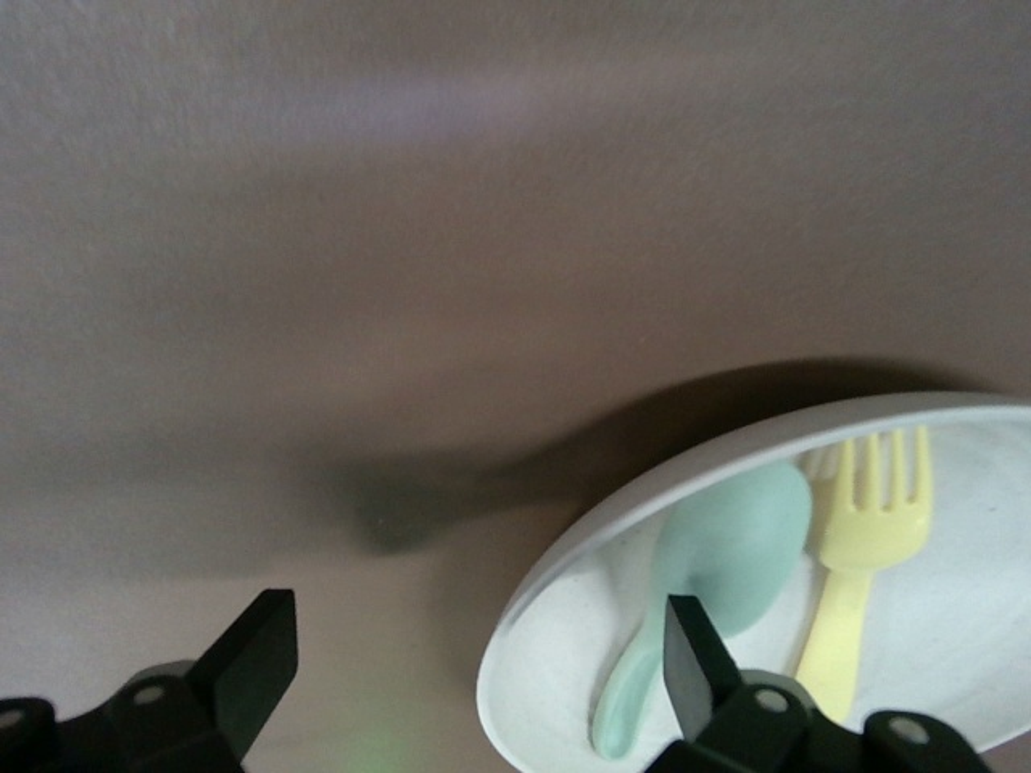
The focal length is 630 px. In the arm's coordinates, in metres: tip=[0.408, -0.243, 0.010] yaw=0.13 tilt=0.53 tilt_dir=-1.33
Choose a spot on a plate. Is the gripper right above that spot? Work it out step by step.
Plate: at (946, 635)
Spot straight below the gripper: (481, 629)
Error right in the image ≈ 0.159 m
Error up in the image ≈ -0.050 m
Image right, in the arm's axes = (cos(yaw), sin(yaw)) = (cos(0.13), sin(0.13)) = (0.992, 0.130)
Image up, in the arm's axes = (-sin(yaw), cos(yaw)) = (-0.130, 0.992)
Move = error right × image right + error up × image up = 0.159 × (0.992, 0.130) + (-0.050) × (-0.130, 0.992) = (0.164, -0.029) m
New position = tip + move = (0.408, -0.243) + (0.164, -0.029) = (0.572, -0.272) m
Length of the move = √(0.164² + (-0.029)²) = 0.167 m
Lined up (within 0.02 m)? 0.167 ≥ 0.02, so no
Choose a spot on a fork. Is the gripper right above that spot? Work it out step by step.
Fork: at (864, 535)
Spot straight below the gripper: (481, 629)
Error right in the image ≈ 0.099 m
Error up in the image ≈ 0.022 m
Image right, in the arm's axes = (cos(yaw), sin(yaw)) = (cos(0.13), sin(0.13)) = (0.992, 0.130)
Image up, in the arm's axes = (-sin(yaw), cos(yaw)) = (-0.130, 0.992)
Move = error right × image right + error up × image up = 0.099 × (0.992, 0.130) + 0.022 × (-0.130, 0.992) = (0.095, 0.035) m
New position = tip + move = (0.408, -0.243) + (0.095, 0.035) = (0.503, -0.208) m
Length of the move = √(0.095² + 0.035²) = 0.101 m
Lined up (within 0.02 m)? 0.101 ≥ 0.02, so no
